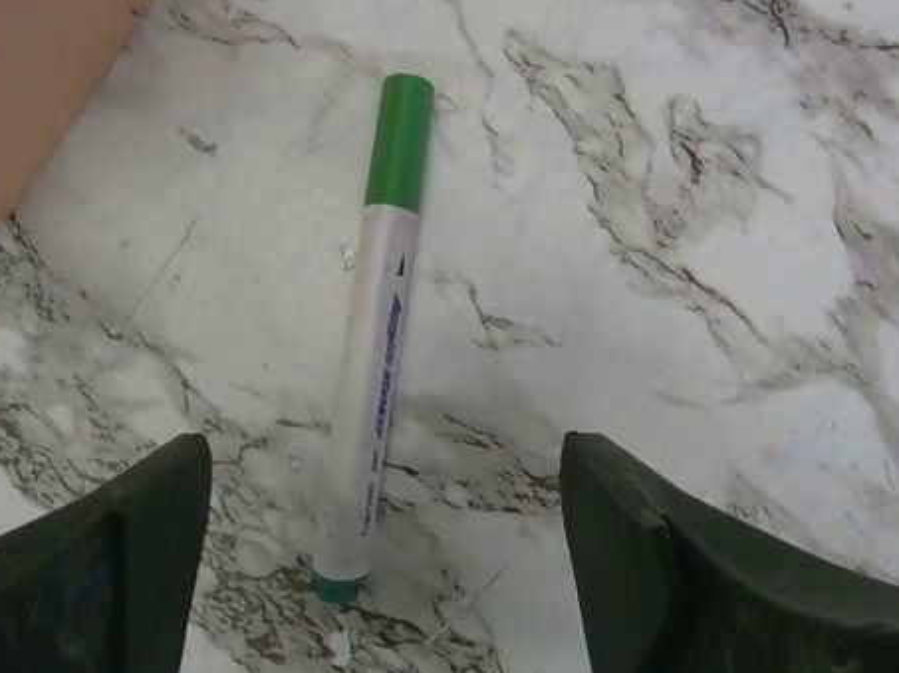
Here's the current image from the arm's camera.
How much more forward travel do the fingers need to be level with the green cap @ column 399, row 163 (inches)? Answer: 2.6
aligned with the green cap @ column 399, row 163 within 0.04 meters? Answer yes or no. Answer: Yes
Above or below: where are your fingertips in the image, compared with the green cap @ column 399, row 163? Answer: Below
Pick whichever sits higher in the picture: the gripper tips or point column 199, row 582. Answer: The gripper tips
